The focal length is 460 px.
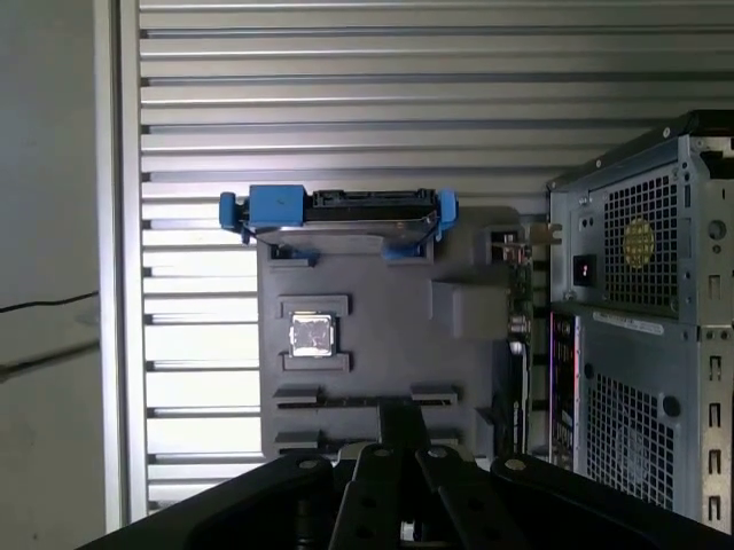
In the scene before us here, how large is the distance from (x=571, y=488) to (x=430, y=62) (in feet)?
1.184

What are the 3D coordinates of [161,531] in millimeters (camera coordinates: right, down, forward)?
(-37, 45, 81)

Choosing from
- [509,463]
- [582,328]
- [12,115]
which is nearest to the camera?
[509,463]

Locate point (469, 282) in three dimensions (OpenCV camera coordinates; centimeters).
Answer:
(8.4, 0.2, 37.3)

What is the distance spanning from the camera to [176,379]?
378mm

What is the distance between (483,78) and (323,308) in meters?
0.234

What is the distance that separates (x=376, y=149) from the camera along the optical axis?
1.240 feet

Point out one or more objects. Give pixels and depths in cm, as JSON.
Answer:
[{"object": "thin green card", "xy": [518, 287], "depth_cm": 31.2}]

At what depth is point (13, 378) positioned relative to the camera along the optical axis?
3.877 feet

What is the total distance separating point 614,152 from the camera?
27.6 centimetres

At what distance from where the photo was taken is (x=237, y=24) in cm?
37.6

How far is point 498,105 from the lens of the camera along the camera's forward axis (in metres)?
0.378

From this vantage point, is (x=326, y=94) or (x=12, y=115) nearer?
(x=326, y=94)

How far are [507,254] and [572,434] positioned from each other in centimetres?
14.3

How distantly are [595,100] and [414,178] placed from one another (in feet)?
0.547

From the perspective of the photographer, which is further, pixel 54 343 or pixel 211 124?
pixel 54 343

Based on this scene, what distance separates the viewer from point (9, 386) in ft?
3.880

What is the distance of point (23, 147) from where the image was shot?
115.6 centimetres
